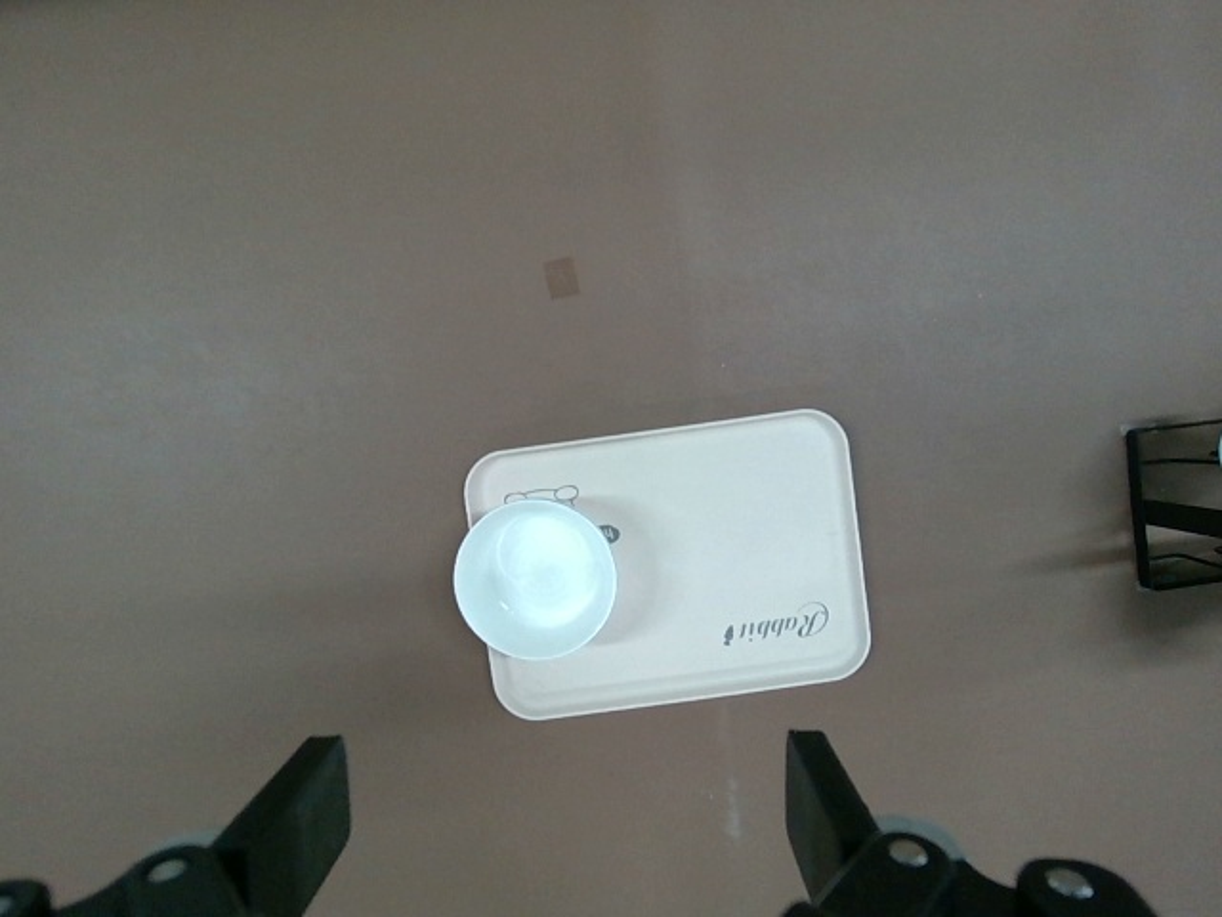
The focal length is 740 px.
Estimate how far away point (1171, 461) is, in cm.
57.6
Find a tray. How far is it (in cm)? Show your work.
Pixel: (728, 516)
Opposite edges: (651, 432), (687, 699)
Size in pixels = sqrt((687 - 651)^2 + (699 - 432)^2) = 269 px
Real size: about 21.9 cm
Depth = focal length * real size / size in pixels = 740 * 21.9 / 269 = 60.2 cm
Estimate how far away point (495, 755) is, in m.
0.609
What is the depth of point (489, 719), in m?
0.607
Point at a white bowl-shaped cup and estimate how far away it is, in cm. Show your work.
Pixel: (537, 564)
Opposite edges: (535, 499), (535, 660)
Size in pixels = 660 - 499 = 161 px
Real size: about 12.0 cm
Depth = focal length * real size / size in pixels = 740 * 12.0 / 161 = 55.2 cm
